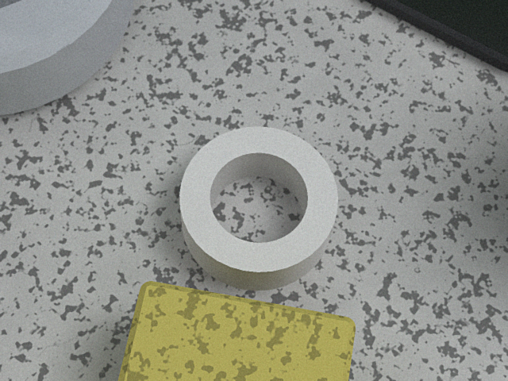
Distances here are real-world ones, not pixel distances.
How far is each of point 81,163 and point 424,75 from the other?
0.129 meters

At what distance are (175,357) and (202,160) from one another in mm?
75

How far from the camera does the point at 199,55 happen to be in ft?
1.178

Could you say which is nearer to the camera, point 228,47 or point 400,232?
point 400,232

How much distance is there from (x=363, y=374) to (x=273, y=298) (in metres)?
0.038

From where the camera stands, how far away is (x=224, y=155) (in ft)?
1.056

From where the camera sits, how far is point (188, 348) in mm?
274

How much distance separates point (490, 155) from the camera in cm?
34.6

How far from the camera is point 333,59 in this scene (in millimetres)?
360

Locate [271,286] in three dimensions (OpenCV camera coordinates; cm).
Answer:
(0.6, 3.2, 32.1)

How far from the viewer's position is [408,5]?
1.185 feet

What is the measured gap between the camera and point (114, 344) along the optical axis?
314mm

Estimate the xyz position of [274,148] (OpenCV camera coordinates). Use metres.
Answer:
(0.007, -0.014, 0.323)

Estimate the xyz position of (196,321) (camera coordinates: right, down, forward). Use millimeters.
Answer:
(-16, 37, 277)

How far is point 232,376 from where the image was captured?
0.271 meters

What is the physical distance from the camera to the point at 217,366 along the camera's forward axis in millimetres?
272

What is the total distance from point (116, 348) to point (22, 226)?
54 millimetres

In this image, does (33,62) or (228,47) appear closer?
(33,62)

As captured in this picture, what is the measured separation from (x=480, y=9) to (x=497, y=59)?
21 mm

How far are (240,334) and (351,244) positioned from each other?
70 mm

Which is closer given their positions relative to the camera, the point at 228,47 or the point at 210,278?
the point at 210,278
